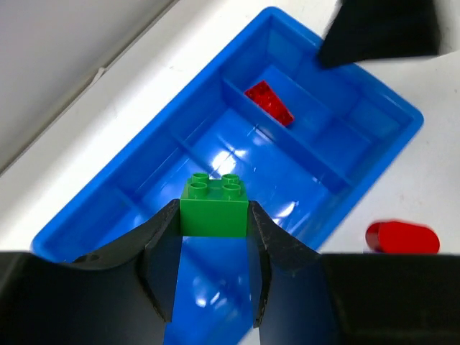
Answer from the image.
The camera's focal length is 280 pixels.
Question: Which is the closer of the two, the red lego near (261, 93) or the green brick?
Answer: green brick

